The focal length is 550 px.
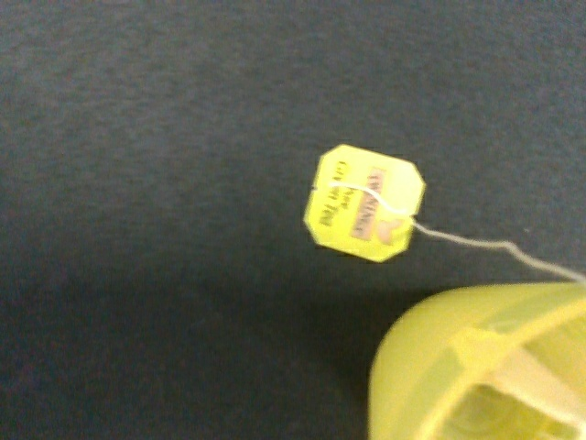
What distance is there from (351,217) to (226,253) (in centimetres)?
3.6

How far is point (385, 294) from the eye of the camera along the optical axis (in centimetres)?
15.5

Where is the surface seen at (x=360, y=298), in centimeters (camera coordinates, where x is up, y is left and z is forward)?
(-2.2, -1.9, 15.5)

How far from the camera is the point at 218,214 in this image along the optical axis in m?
0.156

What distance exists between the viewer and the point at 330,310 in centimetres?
15.6

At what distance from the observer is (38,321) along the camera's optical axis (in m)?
0.157

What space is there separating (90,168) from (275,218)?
0.175 ft

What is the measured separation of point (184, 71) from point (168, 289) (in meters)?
0.061

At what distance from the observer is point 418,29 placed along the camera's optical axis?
0.507 feet

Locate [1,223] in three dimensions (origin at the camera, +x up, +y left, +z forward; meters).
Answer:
(-0.001, 0.081, 0.157)

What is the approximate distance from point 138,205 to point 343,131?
6.1 centimetres

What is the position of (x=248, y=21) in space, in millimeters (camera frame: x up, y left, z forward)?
(55, 13, 155)

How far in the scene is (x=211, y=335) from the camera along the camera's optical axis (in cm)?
15.6

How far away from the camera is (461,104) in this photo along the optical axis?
0.507 ft

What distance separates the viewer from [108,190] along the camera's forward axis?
0.156 metres

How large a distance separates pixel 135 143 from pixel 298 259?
5.6 centimetres

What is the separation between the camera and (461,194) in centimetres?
15.5

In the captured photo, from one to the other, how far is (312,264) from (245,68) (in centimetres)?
5.8
